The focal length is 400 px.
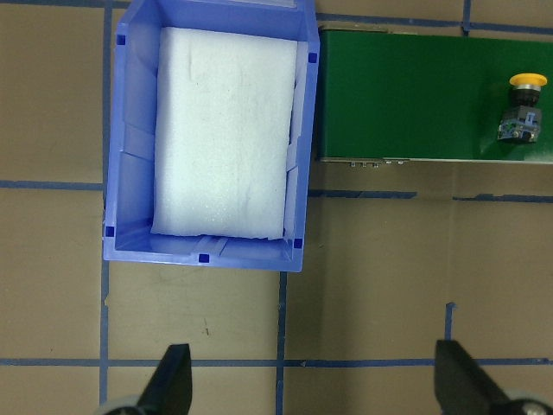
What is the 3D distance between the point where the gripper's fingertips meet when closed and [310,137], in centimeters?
28.2

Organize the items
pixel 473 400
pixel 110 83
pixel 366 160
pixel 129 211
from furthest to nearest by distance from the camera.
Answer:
1. pixel 110 83
2. pixel 366 160
3. pixel 129 211
4. pixel 473 400

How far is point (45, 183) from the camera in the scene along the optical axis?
20.82 inches

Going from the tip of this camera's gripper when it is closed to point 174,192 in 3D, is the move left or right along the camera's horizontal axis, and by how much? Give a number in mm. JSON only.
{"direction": "left", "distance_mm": 143}

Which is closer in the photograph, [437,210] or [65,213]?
[65,213]

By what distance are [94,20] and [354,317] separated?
532 millimetres

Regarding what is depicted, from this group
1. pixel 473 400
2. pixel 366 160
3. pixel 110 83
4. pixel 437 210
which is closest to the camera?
pixel 473 400

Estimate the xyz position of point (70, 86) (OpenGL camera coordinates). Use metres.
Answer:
(-0.273, 0.161, -0.525)

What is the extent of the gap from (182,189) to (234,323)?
199 millimetres

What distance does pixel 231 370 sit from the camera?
0.56 m

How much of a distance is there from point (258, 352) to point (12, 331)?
332mm

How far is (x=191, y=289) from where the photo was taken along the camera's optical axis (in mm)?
549

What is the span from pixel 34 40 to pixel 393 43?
45.7cm

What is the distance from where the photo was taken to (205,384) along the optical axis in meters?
0.56

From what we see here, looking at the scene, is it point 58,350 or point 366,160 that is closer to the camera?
point 366,160

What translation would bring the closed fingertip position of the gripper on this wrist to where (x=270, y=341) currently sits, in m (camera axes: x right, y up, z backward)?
(-0.025, -0.127, -0.399)

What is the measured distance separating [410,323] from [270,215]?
10.16 inches

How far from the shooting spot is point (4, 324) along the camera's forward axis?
534 millimetres

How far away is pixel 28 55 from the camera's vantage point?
1.704ft

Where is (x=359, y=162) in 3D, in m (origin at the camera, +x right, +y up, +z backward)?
(0.098, 0.057, -0.483)

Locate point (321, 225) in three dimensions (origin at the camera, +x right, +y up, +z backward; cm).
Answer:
(6.0, -2.3, -55.6)

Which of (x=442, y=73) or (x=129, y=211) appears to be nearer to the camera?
(x=129, y=211)

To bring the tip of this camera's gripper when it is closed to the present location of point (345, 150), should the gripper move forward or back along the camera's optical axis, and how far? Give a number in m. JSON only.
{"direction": "forward", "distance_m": 0.320}

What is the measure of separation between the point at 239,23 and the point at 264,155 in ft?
0.54

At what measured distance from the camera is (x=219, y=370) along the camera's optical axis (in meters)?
0.56

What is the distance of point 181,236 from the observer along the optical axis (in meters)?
0.51

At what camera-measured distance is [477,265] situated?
0.57 metres
